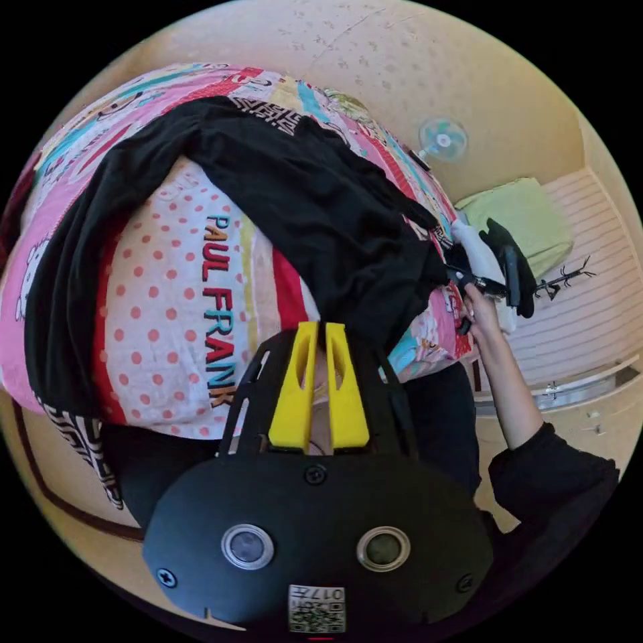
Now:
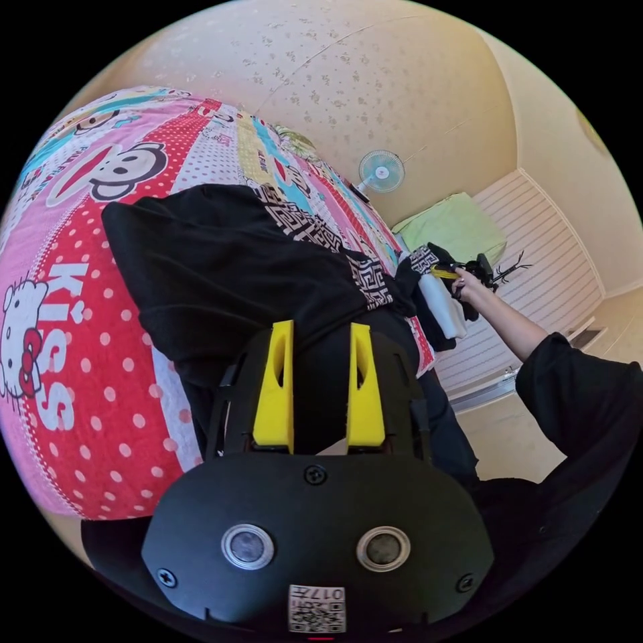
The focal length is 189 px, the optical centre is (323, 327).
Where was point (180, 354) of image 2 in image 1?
moved
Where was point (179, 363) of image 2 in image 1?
moved
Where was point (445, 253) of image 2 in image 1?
[504, 233]
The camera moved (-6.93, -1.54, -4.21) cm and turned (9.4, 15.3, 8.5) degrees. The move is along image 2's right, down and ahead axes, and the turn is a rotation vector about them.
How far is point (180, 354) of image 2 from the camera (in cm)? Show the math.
In image 1: it moved, so can't triangulate
Estimated depth ≈ 8.6 cm
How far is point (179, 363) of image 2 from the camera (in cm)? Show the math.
In image 1: it moved, so can't triangulate
Estimated depth ≈ 8.7 cm
